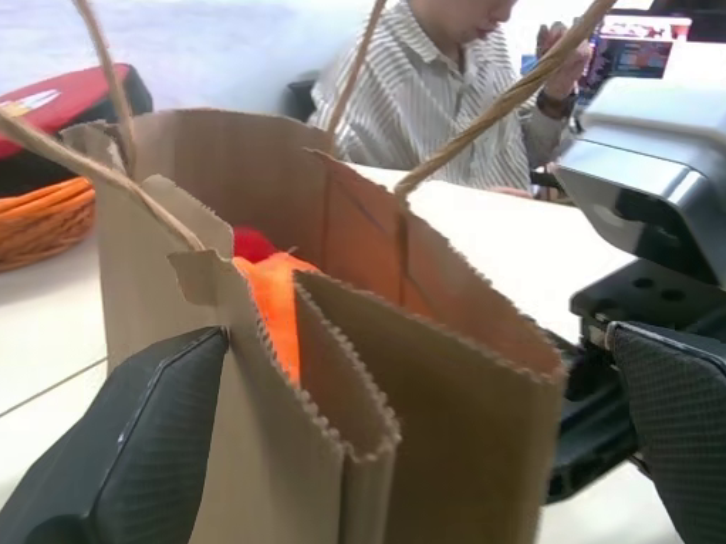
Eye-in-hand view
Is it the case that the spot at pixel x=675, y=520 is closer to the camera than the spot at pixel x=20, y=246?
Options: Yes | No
Yes
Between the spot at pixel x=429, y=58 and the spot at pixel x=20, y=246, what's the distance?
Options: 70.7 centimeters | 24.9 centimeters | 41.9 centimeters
70.7 centimeters
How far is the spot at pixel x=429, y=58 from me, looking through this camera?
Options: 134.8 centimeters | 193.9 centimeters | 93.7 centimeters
93.7 centimeters
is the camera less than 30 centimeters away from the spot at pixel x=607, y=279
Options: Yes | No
Yes
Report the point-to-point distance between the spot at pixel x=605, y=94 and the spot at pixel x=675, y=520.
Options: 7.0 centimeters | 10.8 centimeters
10.8 centimeters
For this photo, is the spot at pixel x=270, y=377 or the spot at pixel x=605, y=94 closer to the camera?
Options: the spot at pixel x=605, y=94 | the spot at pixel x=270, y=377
the spot at pixel x=270, y=377
